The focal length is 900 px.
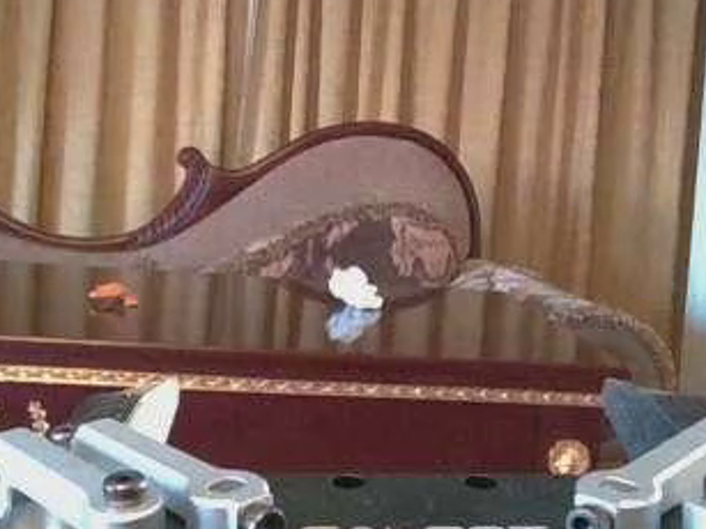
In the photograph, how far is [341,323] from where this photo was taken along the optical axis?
3.330ft

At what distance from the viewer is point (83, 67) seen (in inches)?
111.84

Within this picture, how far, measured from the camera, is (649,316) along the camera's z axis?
127.07 inches

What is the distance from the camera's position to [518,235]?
3138mm

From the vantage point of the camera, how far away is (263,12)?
113.77 inches

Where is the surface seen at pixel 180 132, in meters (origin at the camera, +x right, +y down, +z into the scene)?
(-0.560, -0.434, 2.897)

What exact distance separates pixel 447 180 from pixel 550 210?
30.72 inches

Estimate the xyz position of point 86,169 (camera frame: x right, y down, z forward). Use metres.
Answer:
(-0.859, -0.311, 2.875)

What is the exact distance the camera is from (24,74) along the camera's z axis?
281.7 cm

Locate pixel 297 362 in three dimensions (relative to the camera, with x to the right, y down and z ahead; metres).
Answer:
(-0.053, 0.092, 0.872)

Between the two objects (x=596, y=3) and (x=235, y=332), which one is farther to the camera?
(x=596, y=3)

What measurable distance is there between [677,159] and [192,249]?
1.775m

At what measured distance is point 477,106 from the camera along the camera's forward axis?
3051mm

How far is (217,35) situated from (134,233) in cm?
80.8

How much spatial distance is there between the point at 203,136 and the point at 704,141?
1561 mm

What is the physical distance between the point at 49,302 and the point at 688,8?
2758 mm

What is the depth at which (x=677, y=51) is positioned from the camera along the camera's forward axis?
10.214ft

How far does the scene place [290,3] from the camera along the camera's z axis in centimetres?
289.9

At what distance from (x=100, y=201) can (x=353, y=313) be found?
2048mm
